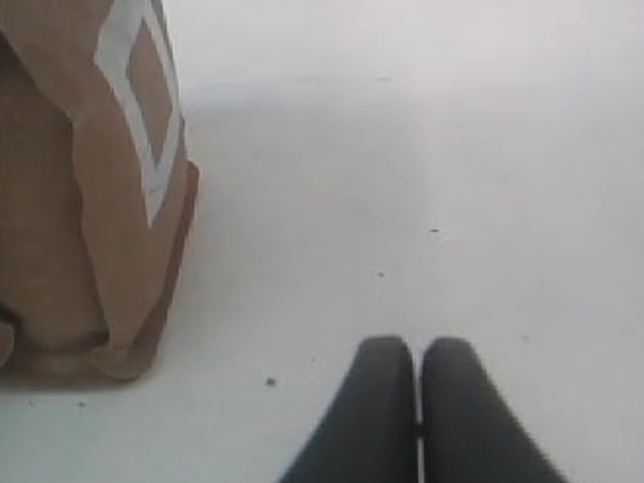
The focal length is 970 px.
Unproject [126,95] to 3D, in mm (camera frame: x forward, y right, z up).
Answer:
(316, -63, 47)

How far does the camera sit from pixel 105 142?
301mm

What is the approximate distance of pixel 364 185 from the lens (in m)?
0.43

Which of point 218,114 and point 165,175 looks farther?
point 218,114

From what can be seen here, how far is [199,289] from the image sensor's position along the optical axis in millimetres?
385

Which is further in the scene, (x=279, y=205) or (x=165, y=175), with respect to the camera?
(x=279, y=205)

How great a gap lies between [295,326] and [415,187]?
96mm

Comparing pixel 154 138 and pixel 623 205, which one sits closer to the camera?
pixel 154 138

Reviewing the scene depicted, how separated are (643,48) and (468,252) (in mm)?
199

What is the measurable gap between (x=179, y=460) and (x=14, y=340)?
3.05 inches

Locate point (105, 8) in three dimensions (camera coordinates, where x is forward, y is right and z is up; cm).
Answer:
(31.4, -7.0, 7.5)

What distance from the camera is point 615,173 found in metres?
0.42

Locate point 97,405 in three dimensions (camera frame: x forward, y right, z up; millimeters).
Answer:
(344, -76, -55)

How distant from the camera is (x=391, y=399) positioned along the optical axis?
10.1 cm

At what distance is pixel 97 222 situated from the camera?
315mm

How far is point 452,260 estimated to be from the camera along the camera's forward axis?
1.276ft

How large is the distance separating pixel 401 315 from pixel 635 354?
0.282ft

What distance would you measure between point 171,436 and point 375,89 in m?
0.23

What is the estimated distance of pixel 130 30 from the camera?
33.0cm

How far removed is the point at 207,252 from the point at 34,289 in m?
0.08

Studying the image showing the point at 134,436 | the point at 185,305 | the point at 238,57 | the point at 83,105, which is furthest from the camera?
the point at 238,57

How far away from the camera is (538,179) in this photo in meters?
0.43

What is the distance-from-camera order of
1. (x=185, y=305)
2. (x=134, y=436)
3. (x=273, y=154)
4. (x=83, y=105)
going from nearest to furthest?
1. (x=83, y=105)
2. (x=134, y=436)
3. (x=185, y=305)
4. (x=273, y=154)
